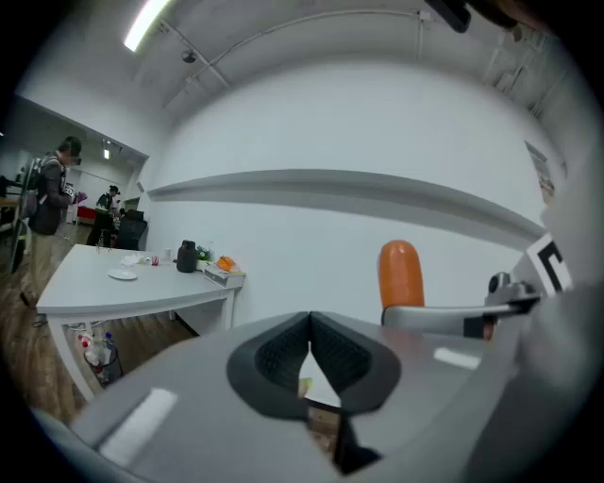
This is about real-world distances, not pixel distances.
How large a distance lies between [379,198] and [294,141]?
587 millimetres

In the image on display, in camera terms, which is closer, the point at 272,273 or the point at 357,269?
the point at 357,269

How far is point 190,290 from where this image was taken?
0.59 meters

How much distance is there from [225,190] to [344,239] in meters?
1.04

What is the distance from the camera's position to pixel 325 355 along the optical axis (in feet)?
0.29

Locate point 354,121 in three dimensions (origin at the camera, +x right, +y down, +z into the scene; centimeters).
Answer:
(27.9, -67.0, 62.8)

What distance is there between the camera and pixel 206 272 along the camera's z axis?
0.81m

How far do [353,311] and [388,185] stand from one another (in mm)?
696

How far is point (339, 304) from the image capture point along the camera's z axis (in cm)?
70.7

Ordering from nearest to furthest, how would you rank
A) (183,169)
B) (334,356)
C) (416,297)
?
(334,356)
(416,297)
(183,169)

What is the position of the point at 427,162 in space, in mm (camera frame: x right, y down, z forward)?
(589, -376, 498)

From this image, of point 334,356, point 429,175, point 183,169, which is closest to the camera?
point 334,356

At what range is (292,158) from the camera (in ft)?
2.36

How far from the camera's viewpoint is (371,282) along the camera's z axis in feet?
2.23

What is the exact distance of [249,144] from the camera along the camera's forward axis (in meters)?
0.85

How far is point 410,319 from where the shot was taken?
8.5cm

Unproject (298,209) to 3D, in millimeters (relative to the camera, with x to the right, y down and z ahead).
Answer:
(-33, -193, 852)

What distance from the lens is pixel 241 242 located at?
94.6 cm

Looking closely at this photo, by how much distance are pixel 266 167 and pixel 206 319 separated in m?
1.24

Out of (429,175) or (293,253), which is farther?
(293,253)

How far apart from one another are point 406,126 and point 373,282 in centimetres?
85.5

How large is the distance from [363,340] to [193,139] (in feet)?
7.13

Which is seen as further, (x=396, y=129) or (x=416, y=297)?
(x=396, y=129)
